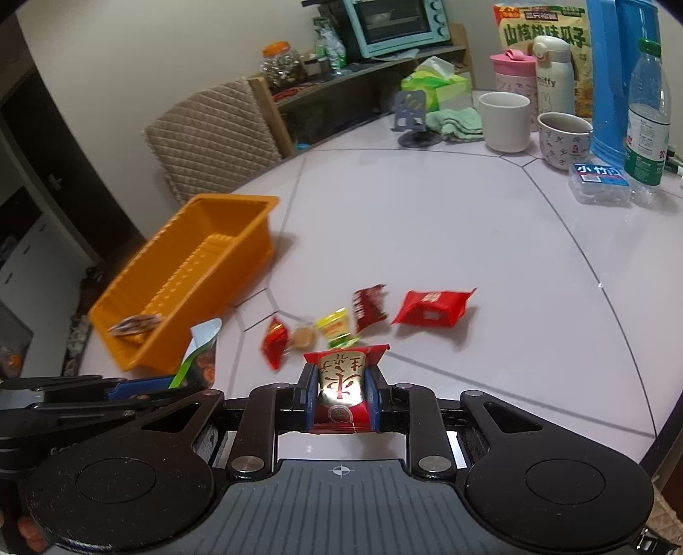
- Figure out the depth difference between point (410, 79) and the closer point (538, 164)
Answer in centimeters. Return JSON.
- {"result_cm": 19.3}
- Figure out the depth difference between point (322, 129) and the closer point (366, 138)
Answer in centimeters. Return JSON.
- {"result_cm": 74.5}
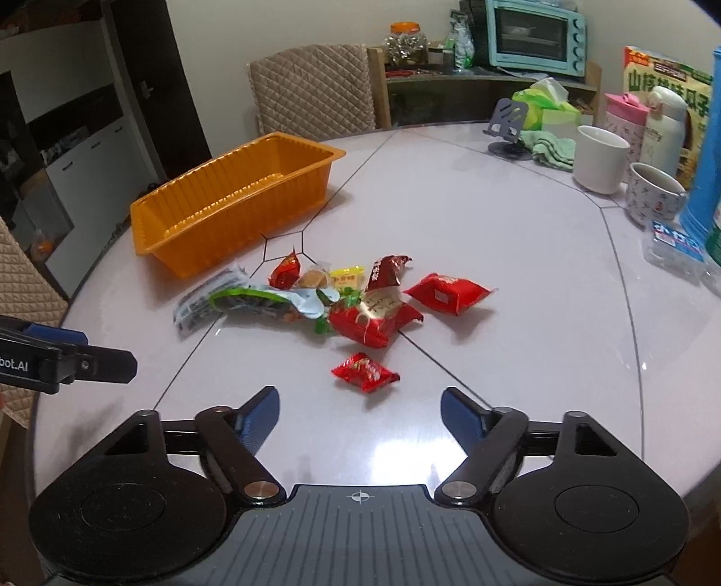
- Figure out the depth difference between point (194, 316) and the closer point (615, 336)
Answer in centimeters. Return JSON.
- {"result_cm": 6.6}
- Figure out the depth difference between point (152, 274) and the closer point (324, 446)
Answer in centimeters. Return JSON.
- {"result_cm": 17.8}
